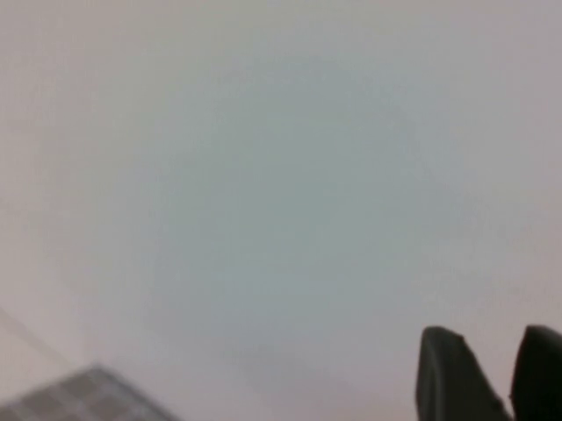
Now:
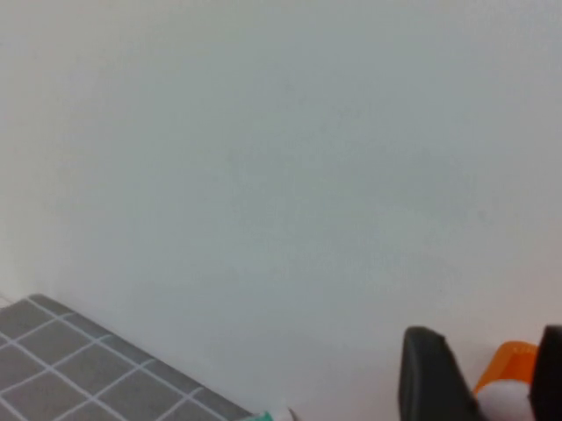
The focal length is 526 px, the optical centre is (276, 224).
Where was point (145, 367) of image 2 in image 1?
out of view
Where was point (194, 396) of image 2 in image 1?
out of view
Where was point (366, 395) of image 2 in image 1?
out of view
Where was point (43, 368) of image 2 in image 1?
out of view
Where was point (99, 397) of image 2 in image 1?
out of view
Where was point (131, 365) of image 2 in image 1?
out of view
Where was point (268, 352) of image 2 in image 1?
out of view
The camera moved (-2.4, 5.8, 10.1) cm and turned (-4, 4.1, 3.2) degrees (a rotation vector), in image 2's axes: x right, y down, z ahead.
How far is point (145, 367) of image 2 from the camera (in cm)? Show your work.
Same point in image 1: out of view, so can't triangulate
Depth by eye ≈ 43.0 cm
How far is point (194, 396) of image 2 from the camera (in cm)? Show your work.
Same point in image 1: out of view, so can't triangulate
Depth by eye ≈ 40.2 cm
